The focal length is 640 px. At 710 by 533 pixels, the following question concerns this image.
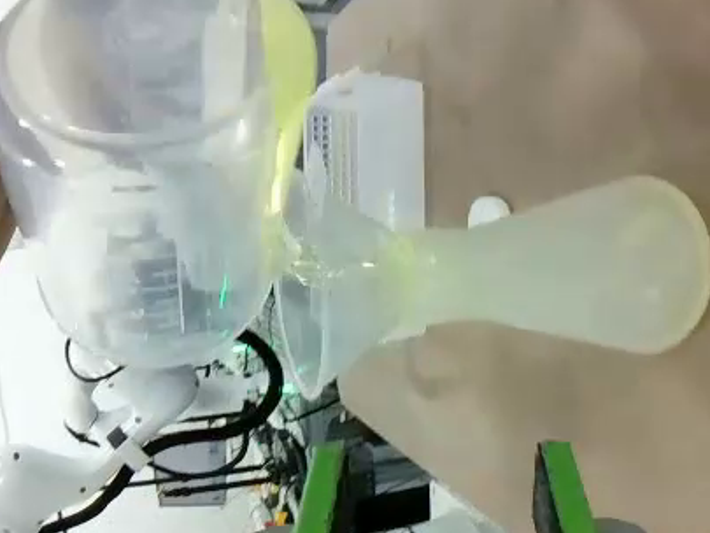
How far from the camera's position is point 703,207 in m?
0.313

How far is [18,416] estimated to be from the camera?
386.9 cm

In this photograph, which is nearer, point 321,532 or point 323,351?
point 321,532

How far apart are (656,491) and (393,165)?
0.399 m

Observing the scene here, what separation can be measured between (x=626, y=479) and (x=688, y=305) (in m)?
0.142

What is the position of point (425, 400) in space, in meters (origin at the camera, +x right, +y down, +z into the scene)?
(0.075, 0.145, 0.677)

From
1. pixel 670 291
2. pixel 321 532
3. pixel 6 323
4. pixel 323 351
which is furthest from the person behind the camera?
pixel 6 323

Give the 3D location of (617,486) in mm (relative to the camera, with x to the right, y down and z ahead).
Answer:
(176, 148, 384)

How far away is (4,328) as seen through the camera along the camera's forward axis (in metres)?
3.753

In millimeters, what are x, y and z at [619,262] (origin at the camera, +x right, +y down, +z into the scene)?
(129, -3, 292)

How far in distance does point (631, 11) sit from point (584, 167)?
0.112 meters

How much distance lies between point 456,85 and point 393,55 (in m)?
0.166

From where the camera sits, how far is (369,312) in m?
0.256

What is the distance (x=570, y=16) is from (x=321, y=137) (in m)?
0.420

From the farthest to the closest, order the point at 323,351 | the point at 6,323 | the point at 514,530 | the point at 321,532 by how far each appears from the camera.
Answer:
the point at 6,323, the point at 514,530, the point at 323,351, the point at 321,532

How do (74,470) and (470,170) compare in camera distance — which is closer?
(470,170)

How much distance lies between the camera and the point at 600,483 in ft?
1.316

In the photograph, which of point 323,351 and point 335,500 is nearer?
point 335,500

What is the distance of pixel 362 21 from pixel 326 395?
123.6 cm

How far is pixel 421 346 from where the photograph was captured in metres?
0.677

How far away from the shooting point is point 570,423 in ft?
1.424

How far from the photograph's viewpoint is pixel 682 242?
298 mm

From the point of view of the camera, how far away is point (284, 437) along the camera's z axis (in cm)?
197.3
